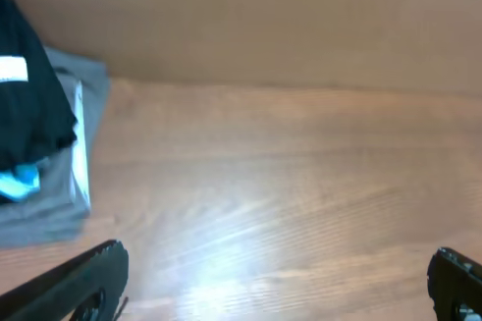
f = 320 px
* **the black garment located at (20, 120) left/right of gripper:** left
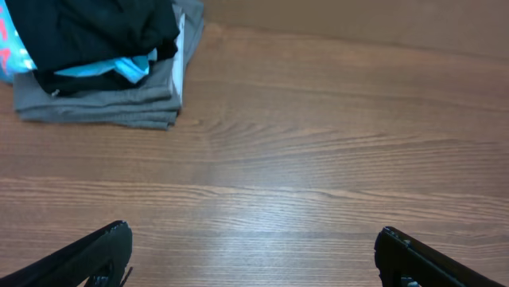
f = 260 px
* **the black garment located at (76, 32) left/right of gripper:** left
